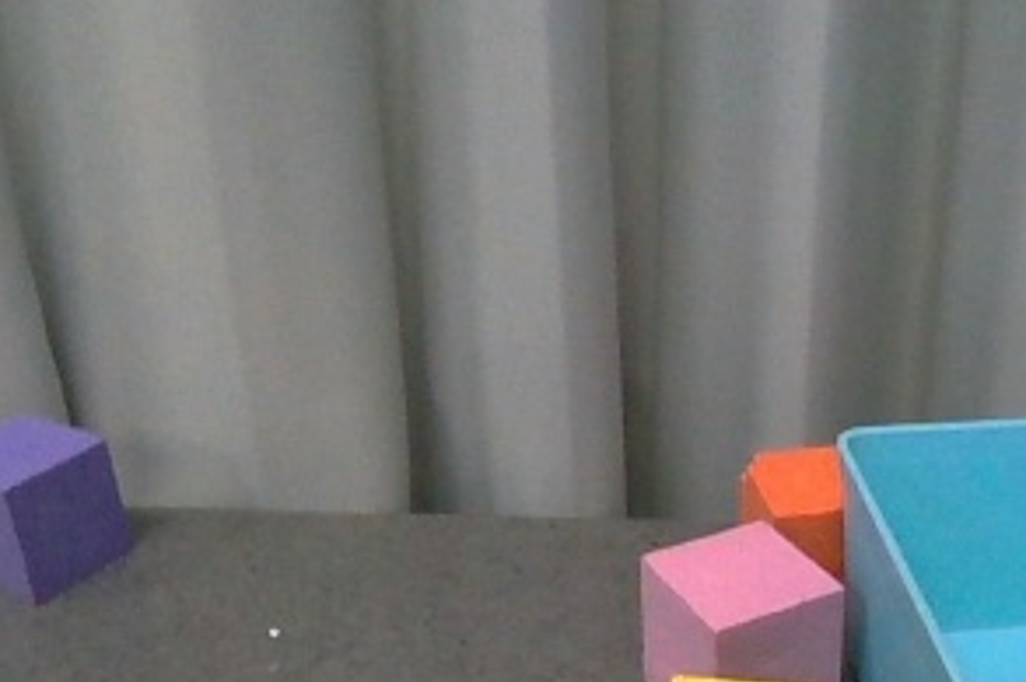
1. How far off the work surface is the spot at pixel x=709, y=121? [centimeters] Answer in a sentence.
Its height is 19.0 centimetres.
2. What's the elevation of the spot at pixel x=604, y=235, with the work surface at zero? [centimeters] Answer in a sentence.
Its height is 14.5 centimetres.
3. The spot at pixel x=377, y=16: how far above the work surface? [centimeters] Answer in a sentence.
It's 24.0 centimetres up.
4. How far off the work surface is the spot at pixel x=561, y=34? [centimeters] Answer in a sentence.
It's 23.8 centimetres up.
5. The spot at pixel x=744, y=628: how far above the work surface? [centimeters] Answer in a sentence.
It's 6.0 centimetres up.
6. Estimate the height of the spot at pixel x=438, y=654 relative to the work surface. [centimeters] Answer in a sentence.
It's 0.0 centimetres up.
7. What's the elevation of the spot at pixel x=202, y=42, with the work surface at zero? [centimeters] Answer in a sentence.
Its height is 23.7 centimetres.
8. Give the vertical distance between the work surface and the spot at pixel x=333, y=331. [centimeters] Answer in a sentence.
It's 10.0 centimetres up.
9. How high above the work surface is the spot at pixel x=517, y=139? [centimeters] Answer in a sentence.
Its height is 19.2 centimetres.
